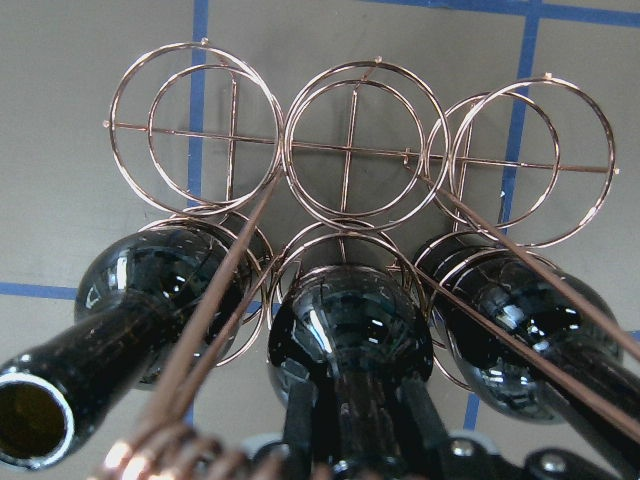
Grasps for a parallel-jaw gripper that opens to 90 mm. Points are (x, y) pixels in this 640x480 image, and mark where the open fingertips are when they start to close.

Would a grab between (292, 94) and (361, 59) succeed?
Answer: Yes

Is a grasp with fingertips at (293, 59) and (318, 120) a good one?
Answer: No

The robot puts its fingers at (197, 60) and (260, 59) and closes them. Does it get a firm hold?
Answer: No

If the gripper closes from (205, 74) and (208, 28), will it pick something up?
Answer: No

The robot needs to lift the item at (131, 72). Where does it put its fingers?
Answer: [[214, 72], [219, 36]]

